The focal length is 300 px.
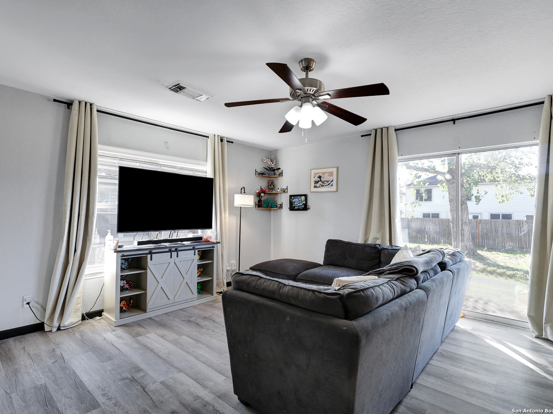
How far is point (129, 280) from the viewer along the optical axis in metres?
3.71

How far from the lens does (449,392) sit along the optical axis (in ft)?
6.63

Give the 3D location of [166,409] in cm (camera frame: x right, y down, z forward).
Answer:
(-68, 125, 186)

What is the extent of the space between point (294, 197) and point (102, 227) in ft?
9.70

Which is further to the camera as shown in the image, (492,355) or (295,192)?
(295,192)

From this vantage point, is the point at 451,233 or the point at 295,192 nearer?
the point at 451,233

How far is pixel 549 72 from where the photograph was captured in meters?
2.49

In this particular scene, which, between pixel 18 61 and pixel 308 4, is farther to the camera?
pixel 18 61

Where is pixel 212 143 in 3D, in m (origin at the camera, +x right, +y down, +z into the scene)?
(-0.98, -0.98, 4.61)

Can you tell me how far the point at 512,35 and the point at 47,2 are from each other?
2.94m

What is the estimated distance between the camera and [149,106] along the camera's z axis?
3.46 meters

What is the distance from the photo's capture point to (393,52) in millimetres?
2233

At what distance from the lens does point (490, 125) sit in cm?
343

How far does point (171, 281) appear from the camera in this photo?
147 inches

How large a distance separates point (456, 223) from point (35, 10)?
4393 millimetres

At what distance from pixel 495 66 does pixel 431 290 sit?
1.92 m

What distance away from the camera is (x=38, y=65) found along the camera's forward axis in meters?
2.55

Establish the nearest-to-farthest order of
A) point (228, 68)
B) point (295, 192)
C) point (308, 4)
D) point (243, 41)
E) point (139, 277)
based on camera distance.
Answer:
point (308, 4) → point (243, 41) → point (228, 68) → point (139, 277) → point (295, 192)

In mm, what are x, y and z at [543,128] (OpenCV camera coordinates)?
(2747, -811, 3003)

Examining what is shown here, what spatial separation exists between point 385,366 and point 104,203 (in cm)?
355

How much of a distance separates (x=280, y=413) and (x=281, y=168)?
435cm

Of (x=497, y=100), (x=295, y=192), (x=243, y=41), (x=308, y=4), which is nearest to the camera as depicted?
(x=308, y=4)

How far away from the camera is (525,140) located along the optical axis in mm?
3202
